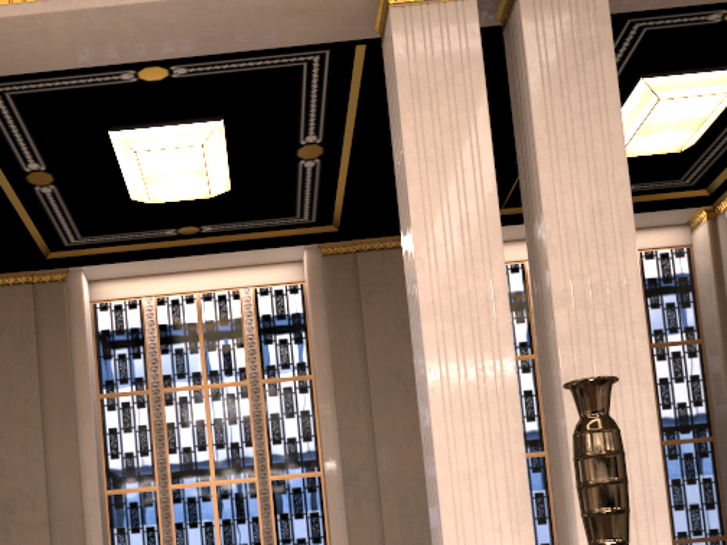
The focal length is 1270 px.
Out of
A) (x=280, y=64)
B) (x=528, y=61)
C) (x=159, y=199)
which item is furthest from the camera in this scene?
(x=159, y=199)

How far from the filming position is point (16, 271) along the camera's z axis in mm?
16866

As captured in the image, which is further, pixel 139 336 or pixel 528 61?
pixel 139 336

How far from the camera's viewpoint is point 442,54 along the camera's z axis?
10796mm

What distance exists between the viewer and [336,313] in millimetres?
17113

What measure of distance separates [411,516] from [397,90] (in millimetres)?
7297

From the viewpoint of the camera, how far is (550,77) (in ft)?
35.4

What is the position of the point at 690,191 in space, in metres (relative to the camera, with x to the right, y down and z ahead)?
(4.18, -0.98, 17.51)

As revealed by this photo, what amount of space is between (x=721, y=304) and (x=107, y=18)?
32.2 ft

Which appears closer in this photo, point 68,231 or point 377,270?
point 68,231

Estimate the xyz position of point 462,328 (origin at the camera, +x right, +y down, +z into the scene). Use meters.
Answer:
(0.77, 0.44, 10.19)

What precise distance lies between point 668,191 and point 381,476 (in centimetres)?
519

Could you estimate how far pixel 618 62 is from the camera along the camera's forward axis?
13.3 meters

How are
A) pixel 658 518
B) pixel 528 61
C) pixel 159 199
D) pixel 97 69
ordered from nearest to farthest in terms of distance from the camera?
pixel 658 518 < pixel 528 61 < pixel 97 69 < pixel 159 199

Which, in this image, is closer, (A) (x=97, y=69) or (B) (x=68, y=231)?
(A) (x=97, y=69)

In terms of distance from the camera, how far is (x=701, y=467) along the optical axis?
17481 mm

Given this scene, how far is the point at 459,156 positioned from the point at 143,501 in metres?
8.29

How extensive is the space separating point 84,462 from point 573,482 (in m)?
8.40

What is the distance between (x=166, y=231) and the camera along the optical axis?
16.5 m

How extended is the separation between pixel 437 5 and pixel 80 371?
314 inches

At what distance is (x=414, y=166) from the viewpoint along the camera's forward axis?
34.5ft

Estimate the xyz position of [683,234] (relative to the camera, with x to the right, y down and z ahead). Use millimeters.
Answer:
(4306, -450, 18307)

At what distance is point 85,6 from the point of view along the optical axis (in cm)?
1055
